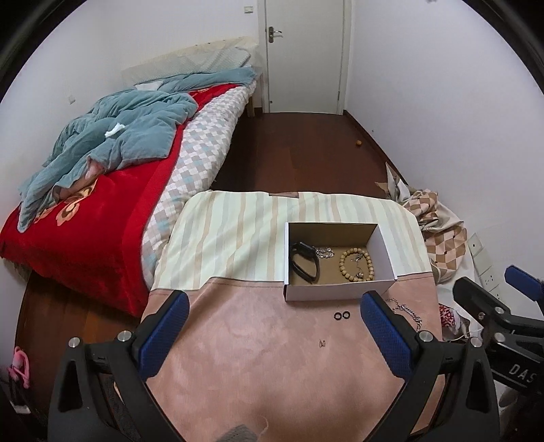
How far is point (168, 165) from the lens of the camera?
0.56 metres

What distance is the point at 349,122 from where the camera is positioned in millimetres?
1949

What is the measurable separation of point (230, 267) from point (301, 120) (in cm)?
203.2

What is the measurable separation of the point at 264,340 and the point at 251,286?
10.1 centimetres

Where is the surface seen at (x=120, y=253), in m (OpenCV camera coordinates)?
(-0.338, 0.050, 0.367)

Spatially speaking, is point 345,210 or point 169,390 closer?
point 169,390

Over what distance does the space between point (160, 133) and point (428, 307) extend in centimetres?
89.5

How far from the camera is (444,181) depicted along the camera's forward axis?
784mm

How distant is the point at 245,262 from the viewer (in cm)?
37.8

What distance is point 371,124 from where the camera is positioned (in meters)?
1.53

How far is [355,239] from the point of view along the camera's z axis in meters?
0.39

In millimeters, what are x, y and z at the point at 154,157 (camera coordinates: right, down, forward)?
(-383, -233, 563)

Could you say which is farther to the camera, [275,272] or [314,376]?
[275,272]

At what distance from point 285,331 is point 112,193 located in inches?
22.50

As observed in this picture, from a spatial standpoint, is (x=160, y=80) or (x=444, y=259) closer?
(x=444, y=259)

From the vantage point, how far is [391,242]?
413mm

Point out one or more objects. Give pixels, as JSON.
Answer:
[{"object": "bed", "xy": [85, 210]}]

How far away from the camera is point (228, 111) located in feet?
3.18
